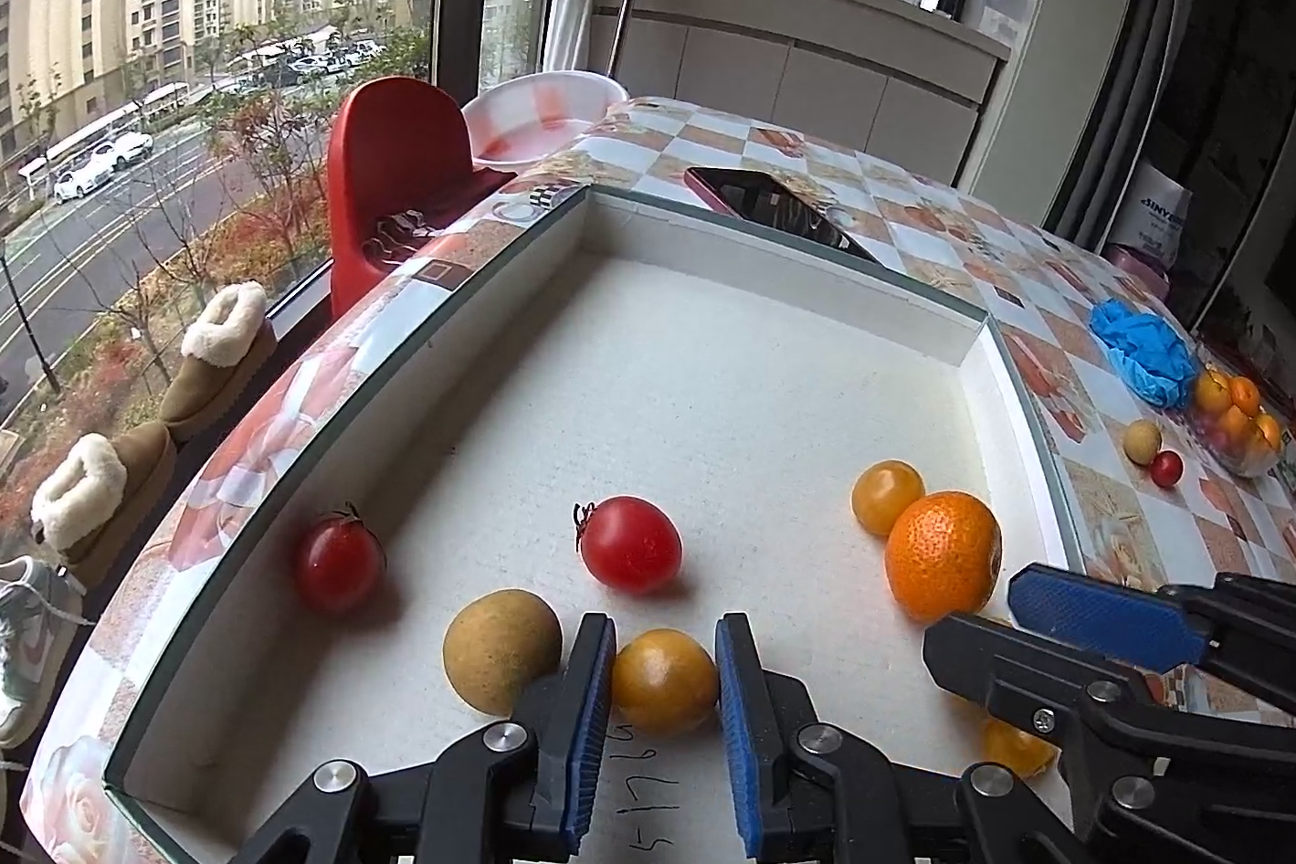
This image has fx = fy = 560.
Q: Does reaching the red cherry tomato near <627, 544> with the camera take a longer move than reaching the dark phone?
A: no
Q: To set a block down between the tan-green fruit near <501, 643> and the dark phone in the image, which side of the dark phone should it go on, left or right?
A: left
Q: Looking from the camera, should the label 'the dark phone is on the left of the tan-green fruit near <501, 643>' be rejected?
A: yes
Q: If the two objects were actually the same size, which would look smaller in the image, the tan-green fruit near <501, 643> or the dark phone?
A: the dark phone
